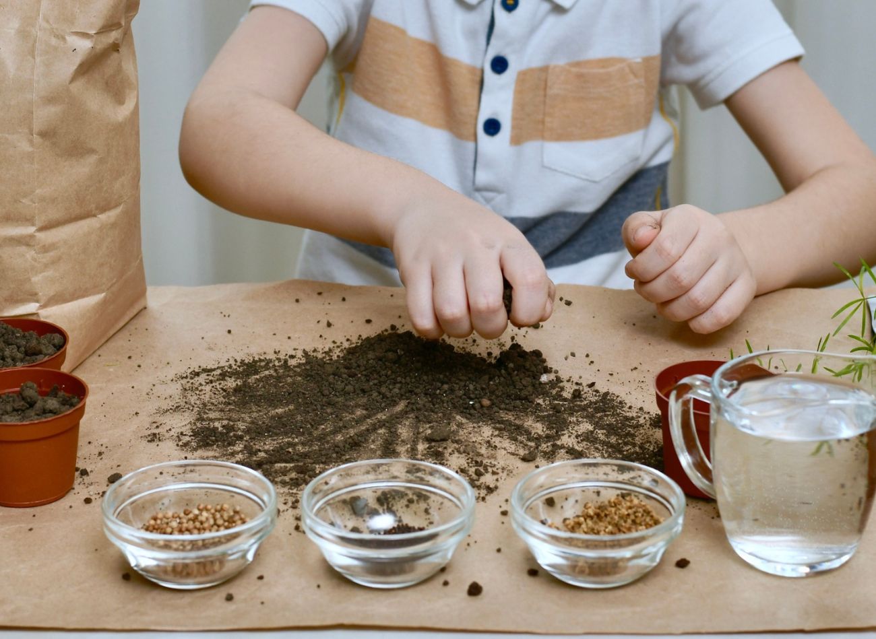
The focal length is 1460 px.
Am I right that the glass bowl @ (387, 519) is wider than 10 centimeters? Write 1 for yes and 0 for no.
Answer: 0
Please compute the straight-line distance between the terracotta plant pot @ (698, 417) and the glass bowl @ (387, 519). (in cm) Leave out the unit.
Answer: 16.4
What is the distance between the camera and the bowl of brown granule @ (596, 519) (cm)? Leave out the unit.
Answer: 71.3
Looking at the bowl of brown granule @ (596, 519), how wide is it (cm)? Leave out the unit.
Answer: 8.2
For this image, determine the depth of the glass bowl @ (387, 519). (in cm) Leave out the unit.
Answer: 72.3
